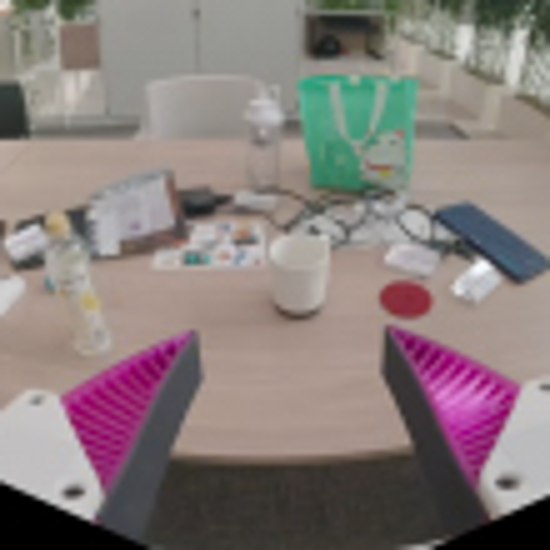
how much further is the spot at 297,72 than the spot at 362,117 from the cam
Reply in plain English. The offset in depth of the spot at 297,72 relative to the spot at 362,117 is 209.5 cm.
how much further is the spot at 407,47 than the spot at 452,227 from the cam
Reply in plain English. The offset in depth of the spot at 407,47 relative to the spot at 452,227 is 356.6 cm.
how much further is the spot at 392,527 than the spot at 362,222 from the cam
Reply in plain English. The offset in depth of the spot at 392,527 relative to the spot at 362,222 is 34.5 cm.
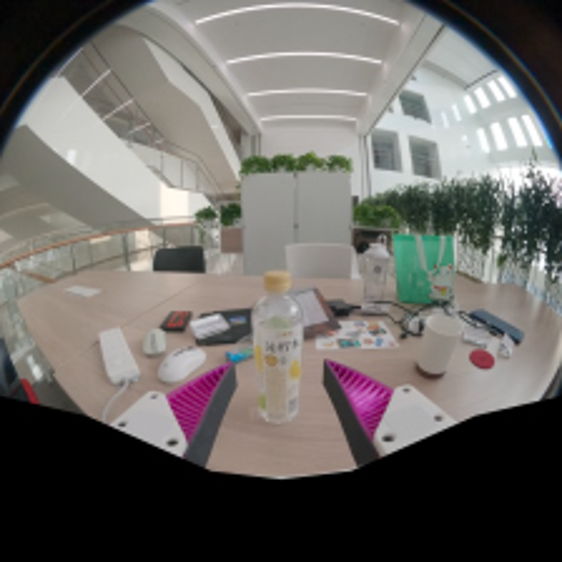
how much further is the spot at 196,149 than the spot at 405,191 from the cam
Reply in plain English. The offset in depth of the spot at 196,149 relative to the spot at 405,191 is 191.0 cm.
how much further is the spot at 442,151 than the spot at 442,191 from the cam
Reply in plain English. The offset in depth of the spot at 442,151 relative to the spot at 442,191 is 296.6 cm.
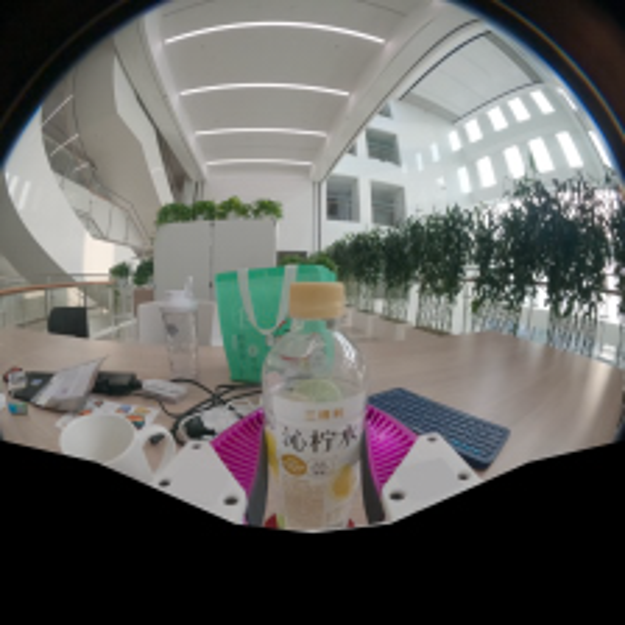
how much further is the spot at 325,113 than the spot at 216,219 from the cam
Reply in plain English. The offset in depth of the spot at 325,113 relative to the spot at 216,219 is 247.3 cm.
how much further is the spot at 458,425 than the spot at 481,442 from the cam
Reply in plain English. The offset in depth of the spot at 458,425 relative to the spot at 481,442 is 5.7 cm.
